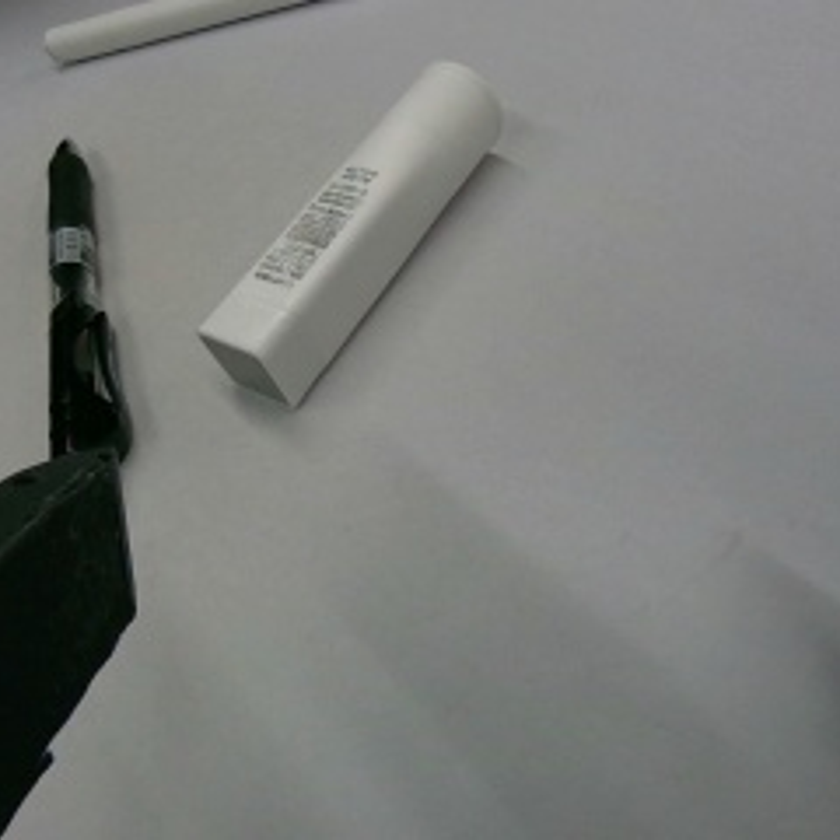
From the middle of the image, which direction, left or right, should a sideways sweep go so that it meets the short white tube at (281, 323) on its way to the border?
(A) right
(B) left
(B) left
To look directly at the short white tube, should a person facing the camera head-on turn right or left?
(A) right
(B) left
(A) right
